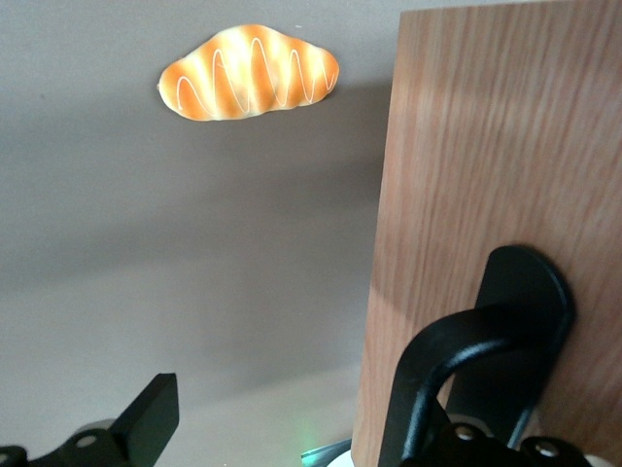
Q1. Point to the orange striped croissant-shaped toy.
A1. (247,73)

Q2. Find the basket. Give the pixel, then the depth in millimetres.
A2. No basket in view

